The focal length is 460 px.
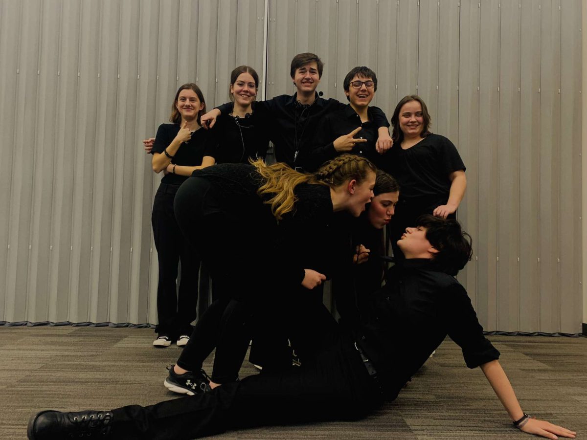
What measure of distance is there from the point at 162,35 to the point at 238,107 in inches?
35.5

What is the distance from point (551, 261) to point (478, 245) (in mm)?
459

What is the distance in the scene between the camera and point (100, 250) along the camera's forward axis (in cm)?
279

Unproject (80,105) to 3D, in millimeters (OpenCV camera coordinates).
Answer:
(-1301, -698, 2820)

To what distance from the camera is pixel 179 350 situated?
2250 millimetres

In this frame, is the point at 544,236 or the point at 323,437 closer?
the point at 323,437

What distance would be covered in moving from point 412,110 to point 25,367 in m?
2.01

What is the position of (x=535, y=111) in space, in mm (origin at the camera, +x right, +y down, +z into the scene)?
(1494, -669, 2852)

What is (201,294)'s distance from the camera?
2770mm

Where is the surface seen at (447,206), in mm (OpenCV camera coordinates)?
(672, -61, 2010)

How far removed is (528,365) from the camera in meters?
2.13

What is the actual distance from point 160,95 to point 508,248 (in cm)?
231

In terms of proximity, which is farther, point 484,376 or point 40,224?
point 40,224

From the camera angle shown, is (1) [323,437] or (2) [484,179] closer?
(1) [323,437]

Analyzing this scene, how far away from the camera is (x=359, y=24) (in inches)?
111

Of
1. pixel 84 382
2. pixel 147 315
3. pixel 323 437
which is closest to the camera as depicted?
pixel 323 437

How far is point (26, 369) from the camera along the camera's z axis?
1.86 m

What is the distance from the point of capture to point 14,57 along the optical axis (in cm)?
282

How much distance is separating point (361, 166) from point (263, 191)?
0.31m

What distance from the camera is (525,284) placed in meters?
2.81

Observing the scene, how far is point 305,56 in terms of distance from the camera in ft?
7.27

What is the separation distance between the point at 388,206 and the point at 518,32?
6.09 feet

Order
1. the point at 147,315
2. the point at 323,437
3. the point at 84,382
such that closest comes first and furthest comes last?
1. the point at 323,437
2. the point at 84,382
3. the point at 147,315
